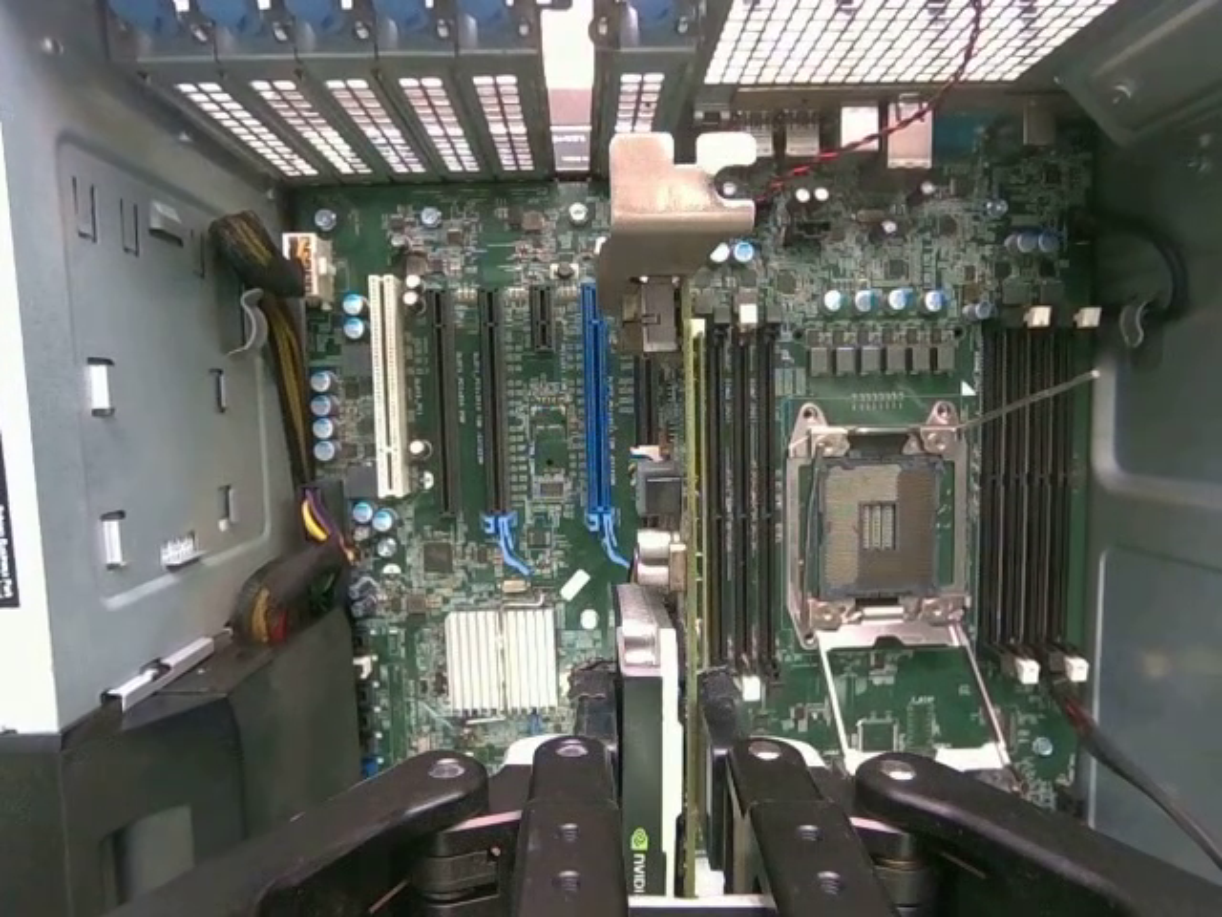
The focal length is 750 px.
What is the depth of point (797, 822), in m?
0.087
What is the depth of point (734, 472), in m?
0.307
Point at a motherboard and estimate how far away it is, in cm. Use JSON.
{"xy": [503, 430], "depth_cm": 30.4}
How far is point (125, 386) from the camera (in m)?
0.193
